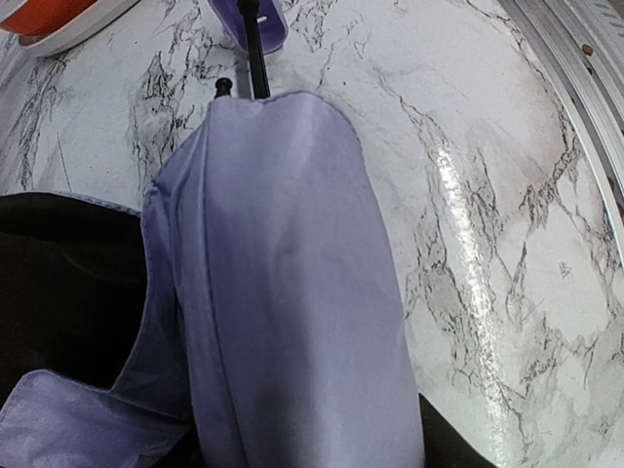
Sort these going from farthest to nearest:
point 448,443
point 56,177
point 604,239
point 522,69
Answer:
point 56,177, point 522,69, point 604,239, point 448,443

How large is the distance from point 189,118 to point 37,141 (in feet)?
0.45

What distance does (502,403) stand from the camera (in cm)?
10.0

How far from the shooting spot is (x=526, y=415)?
97 mm

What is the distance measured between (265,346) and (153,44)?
0.20 metres

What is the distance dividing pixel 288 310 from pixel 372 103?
0.354 ft

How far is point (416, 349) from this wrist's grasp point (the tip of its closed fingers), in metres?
0.04

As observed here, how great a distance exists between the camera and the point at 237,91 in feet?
0.48

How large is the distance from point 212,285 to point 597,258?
148 millimetres

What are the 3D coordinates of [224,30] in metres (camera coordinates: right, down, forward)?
(-0.055, -0.122, 0.160)

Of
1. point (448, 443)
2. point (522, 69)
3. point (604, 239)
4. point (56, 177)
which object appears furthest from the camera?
point (56, 177)

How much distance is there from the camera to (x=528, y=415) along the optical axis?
97 millimetres

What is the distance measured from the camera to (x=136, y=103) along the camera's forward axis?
6.12 inches

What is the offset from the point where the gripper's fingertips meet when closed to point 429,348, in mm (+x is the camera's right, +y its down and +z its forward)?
(39, -14, 16)

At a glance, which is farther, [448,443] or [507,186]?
[507,186]

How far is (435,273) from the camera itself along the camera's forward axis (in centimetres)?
11.5

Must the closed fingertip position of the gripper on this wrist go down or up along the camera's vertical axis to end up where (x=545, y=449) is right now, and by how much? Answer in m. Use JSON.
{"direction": "down", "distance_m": 0.031}

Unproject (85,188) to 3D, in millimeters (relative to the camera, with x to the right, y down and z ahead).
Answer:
(-127, -28, 147)

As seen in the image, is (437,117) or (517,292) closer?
(517,292)

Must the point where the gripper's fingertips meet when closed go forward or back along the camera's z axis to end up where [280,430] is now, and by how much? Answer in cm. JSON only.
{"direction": "back", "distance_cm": 3.7}

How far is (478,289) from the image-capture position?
0.367 ft

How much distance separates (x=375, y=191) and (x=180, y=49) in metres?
0.14

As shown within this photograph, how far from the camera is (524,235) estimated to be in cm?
11.4

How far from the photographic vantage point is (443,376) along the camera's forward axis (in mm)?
106

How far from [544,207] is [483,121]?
4.6cm

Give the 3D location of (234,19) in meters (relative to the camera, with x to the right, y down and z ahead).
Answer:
(-0.038, -0.100, 0.124)
